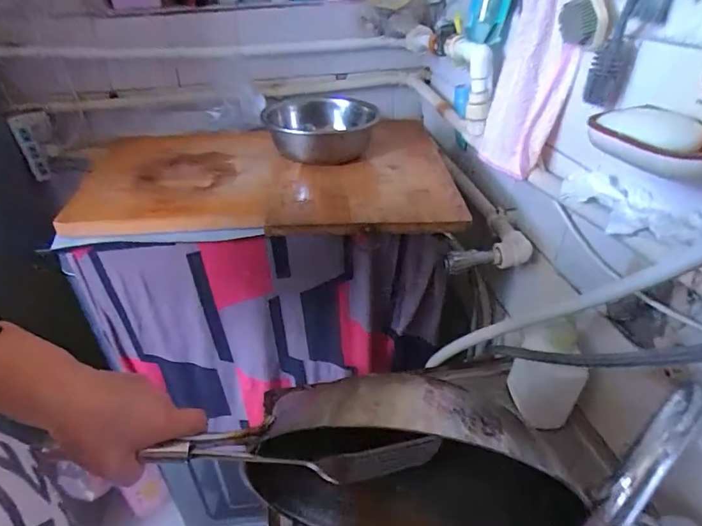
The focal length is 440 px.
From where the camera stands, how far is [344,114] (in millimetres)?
723

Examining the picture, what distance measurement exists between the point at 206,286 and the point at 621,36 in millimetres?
598

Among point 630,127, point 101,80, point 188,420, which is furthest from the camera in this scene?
point 101,80

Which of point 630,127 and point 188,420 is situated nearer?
point 188,420

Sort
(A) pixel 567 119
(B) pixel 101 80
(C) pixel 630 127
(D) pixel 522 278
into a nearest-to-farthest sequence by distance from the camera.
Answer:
(C) pixel 630 127, (A) pixel 567 119, (D) pixel 522 278, (B) pixel 101 80

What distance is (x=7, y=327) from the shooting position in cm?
32.7

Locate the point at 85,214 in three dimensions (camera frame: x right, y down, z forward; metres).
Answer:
(-0.355, -0.065, 0.577)

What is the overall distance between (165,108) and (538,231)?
0.75 metres

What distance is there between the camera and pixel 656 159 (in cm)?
36.7

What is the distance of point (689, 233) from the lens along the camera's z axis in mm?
401

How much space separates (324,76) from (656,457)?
0.97m

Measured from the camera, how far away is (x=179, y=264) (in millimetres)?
617

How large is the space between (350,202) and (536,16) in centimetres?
34.4

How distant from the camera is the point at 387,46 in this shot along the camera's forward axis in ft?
3.32

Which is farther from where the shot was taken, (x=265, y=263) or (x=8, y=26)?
(x=8, y=26)

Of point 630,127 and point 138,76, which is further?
point 138,76

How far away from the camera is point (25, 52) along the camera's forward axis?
0.80m

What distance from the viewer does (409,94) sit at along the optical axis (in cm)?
108.5

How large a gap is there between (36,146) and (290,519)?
0.89 meters

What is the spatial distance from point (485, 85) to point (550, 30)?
17.0 cm

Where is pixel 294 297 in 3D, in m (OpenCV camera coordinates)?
(-0.089, 0.055, 0.683)

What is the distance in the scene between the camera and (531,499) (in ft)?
1.58

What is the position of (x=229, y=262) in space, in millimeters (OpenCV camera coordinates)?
(-175, -1, 624)
